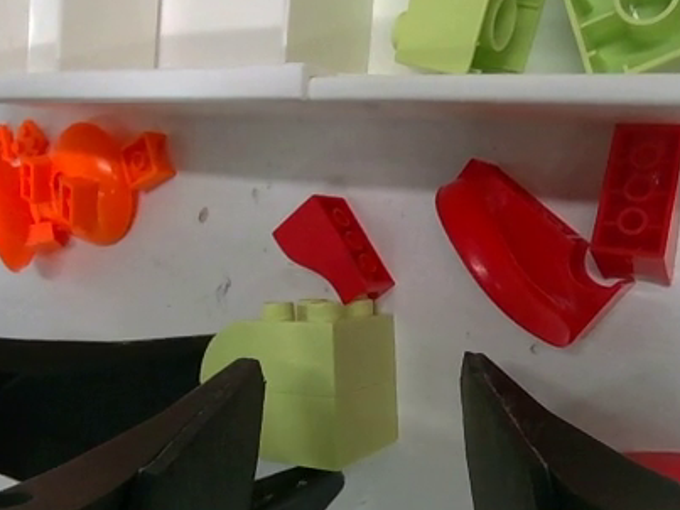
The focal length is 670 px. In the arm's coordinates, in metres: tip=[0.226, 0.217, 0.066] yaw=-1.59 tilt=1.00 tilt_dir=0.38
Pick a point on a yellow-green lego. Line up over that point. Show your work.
Yellow-green lego: at (326, 353)
Where the gripper would land: (448, 354)
Gap right in the image ≈ -0.019 m
Gap up in the image ≈ 0.003 m
Image right, in the arm's axes = (cos(yaw), sin(yaw)) = (cos(-1.59), sin(-1.59)) = (-0.019, -1.000)
Image up, in the arm's axes = (-sin(yaw), cos(yaw)) = (1.000, -0.019)
Move = gap right × image right + gap up × image up = -0.019 × (-0.019, -1.000) + 0.003 × (1.000, -0.019) = (0.003, 0.019) m
New position = tip + move = (0.226, 0.217) + (0.003, 0.019) = (0.229, 0.236) m
Length of the move = √(0.003² + 0.019²) = 0.019 m
Lined up already (within 0.02 m)? 0.019 < 0.02, so yes
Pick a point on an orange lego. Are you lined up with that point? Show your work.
Orange lego: at (46, 195)
Where the gripper would land: (448, 354)
Gap right in the image ≈ -0.155 m
Gap up in the image ≈ 0.056 m
Image right, in the arm's axes = (cos(yaw), sin(yaw)) = (cos(-1.59), sin(-1.59)) = (-0.019, -1.000)
Image up, in the arm's axes = (-sin(yaw), cos(yaw)) = (1.000, -0.019)
Move = gap right × image right + gap up × image up = -0.155 × (-0.019, -1.000) + 0.056 × (1.000, -0.019) = (0.059, 0.154) m
New position = tip + move = (0.226, 0.217) + (0.059, 0.154) = (0.285, 0.371) m
Length of the move = √(0.059² + 0.154²) = 0.165 m
Lined up (within 0.02 m)? 0.165 ≥ 0.02, so no
